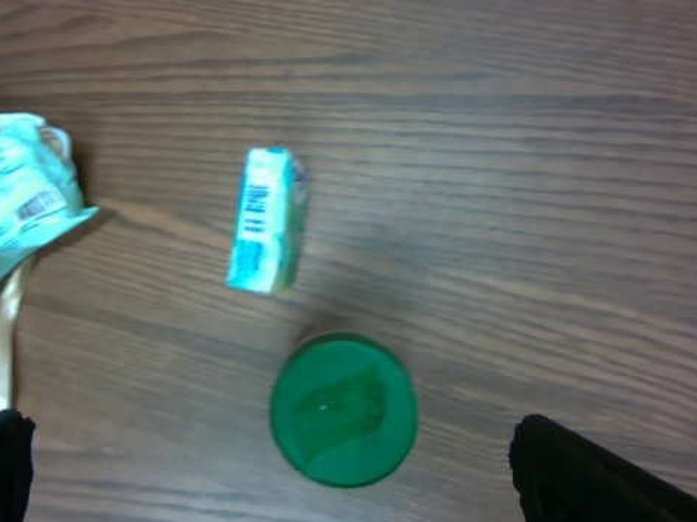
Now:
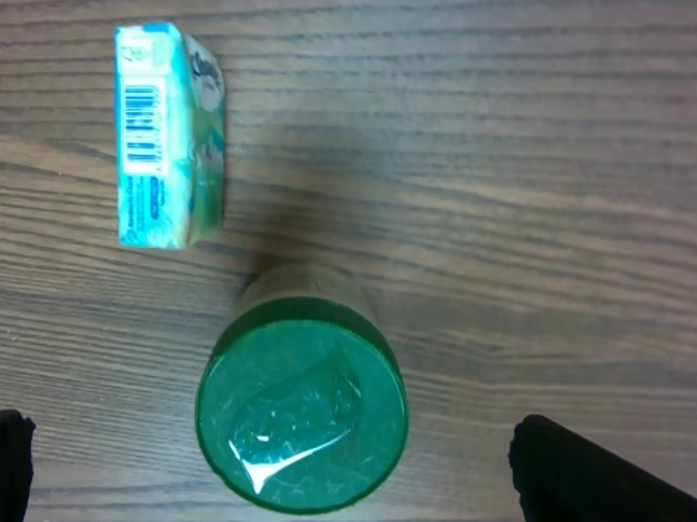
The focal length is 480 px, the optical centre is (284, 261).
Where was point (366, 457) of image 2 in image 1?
[385, 447]
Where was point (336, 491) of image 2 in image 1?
[360, 472]
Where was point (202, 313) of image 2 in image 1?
[268, 351]
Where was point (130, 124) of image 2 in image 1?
[248, 207]
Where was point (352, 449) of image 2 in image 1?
[376, 439]
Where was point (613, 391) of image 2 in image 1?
hidden
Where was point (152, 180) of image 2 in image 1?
[257, 245]
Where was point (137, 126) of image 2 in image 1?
[253, 209]
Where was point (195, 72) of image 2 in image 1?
[294, 179]
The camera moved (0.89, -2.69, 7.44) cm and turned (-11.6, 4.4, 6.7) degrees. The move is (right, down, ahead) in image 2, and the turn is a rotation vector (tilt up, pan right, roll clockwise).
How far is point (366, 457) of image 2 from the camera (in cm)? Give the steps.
Match in image 1: (385, 447)
Lens distortion: small
Without the rotation = (385, 447) rotated by (11.6, -4.4, -6.7) degrees = (357, 331)
Disparity in y = 331 − 457 = -126 px
Pixels from centre = 331 − 261 = 70 px
Depth = (focal length × move down − pixels from centre × move ahead) ÷ disparity = (480 × (-2.69) − 70 × 7.44) ÷ (-126) = (-1291.2 − 520.8) ÷ (-126) = -1812 ÷ (-126) = 14.4 cm
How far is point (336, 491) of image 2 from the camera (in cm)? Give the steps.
Match in image 1: (360, 472)
Lens distortion: small
Without the rotation = (360, 472) rotated by (11.6, -4.4, -6.7) degrees = (336, 356)
Disparity in y = 356 − 491 = -135 px
Pixels from centre = 356 − 261 = 95 px
Depth = (focal length × move down − pixels from centre × move ahead) ÷ disparity = (480 × (-2.69) − 95 × 7.44) ÷ (-135) = (-1291.2 − 706.8) ÷ (-135) = -1998 ÷ (-135) = 14.8 cm
